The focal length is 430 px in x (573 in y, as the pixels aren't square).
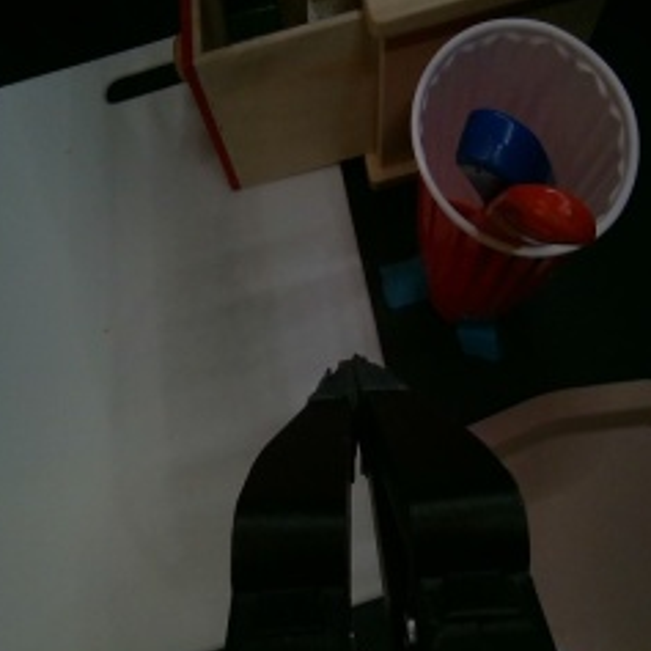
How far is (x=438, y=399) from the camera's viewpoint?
0.290 metres

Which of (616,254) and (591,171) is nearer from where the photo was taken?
(591,171)

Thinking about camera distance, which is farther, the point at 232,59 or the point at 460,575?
the point at 232,59

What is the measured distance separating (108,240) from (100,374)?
0.308ft

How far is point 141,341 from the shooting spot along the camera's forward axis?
1.083ft

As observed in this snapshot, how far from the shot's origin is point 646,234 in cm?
31.4

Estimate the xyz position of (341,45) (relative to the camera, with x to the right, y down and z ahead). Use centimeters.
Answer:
(1.1, -13.6, 27.9)

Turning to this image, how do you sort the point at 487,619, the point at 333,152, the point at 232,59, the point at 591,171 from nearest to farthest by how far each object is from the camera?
the point at 487,619, the point at 591,171, the point at 232,59, the point at 333,152

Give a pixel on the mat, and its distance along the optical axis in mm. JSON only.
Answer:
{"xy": [146, 309], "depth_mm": 340}

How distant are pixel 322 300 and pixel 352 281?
26 mm

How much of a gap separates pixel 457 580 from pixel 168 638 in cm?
24.5

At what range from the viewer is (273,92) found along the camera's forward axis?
299 millimetres

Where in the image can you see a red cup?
(471, 267)

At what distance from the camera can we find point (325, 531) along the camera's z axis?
71 millimetres

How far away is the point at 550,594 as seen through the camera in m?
0.242

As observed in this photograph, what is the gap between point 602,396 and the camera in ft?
0.875

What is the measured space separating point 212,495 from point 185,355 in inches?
3.26

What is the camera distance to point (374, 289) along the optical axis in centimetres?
32.4

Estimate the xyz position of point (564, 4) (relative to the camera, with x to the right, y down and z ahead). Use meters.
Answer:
(0.148, -0.149, 0.263)
